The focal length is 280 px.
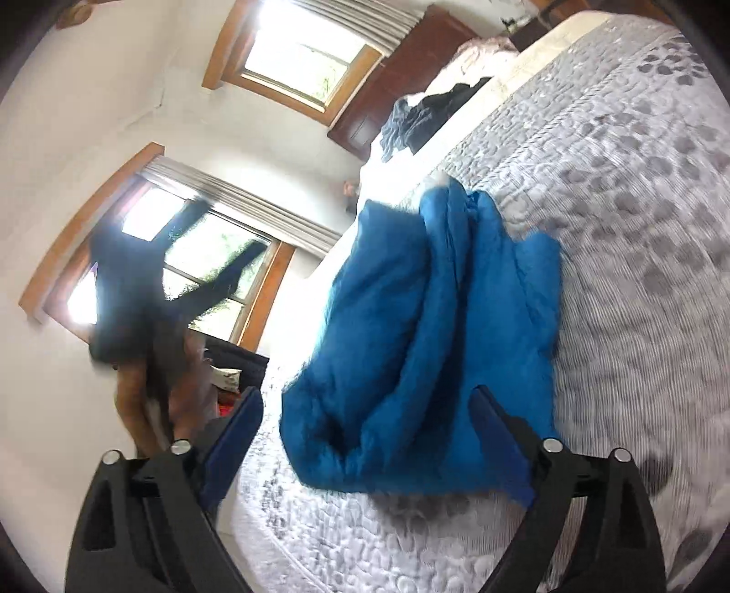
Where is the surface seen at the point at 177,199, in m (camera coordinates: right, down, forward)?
(-1.739, -1.030, 2.008)

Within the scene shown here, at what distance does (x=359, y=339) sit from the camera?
14.4 cm

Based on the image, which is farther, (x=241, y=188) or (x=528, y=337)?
(x=241, y=188)

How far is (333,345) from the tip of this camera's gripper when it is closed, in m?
0.032

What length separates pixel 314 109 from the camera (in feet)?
7.691

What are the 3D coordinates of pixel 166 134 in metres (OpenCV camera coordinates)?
(-2.048, -1.809, 1.892)

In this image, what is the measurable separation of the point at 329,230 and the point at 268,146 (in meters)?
1.439

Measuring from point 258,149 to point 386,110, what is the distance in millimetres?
1454

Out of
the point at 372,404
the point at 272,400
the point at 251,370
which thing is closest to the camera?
the point at 372,404

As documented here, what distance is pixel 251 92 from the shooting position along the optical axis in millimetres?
2124

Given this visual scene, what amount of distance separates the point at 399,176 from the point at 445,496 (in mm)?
641

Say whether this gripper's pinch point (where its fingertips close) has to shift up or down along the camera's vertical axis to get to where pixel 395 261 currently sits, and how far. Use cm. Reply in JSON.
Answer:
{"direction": "up", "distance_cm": 6.3}

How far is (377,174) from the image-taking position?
2.095m

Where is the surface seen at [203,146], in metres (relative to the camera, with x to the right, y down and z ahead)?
(-1.663, -1.682, 2.150)

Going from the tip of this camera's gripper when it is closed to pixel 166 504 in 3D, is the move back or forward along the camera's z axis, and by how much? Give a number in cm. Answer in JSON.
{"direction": "back", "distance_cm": 8.7}

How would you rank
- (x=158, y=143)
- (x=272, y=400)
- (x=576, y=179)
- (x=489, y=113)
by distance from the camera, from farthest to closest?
(x=158, y=143) > (x=272, y=400) > (x=489, y=113) > (x=576, y=179)

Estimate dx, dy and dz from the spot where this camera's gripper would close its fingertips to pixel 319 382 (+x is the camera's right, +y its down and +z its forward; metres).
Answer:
(-0.027, 0.004, 0.021)

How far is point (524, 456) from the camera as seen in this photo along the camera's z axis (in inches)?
2.58

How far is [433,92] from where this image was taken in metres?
1.665

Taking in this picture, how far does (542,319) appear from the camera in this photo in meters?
0.148

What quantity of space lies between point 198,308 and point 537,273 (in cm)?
22.7

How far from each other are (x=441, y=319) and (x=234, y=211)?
237.1cm

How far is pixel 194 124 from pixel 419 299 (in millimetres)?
3428

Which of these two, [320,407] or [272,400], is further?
[272,400]

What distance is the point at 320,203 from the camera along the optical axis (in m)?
2.783

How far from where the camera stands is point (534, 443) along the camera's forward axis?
0.069 meters
